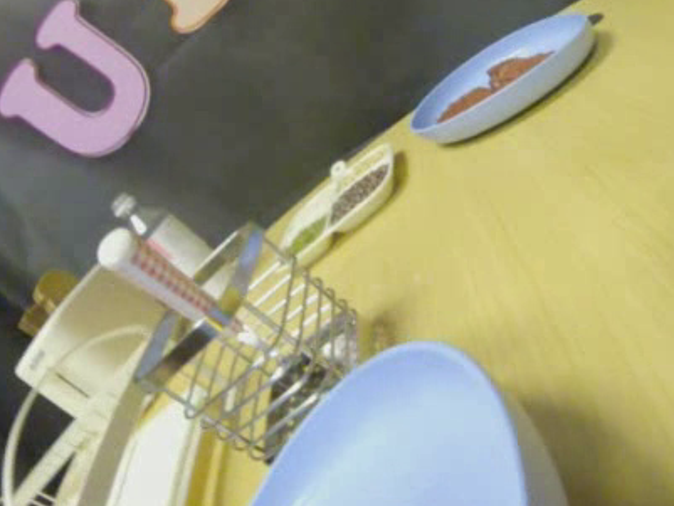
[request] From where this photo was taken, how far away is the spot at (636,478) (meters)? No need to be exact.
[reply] 0.14 meters
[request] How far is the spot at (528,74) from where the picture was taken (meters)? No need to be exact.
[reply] 0.41 meters
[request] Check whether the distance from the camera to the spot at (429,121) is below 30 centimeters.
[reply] no
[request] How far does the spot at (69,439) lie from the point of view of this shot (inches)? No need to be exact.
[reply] 19 inches
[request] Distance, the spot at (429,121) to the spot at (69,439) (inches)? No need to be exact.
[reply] 20 inches
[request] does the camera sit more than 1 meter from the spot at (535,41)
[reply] no
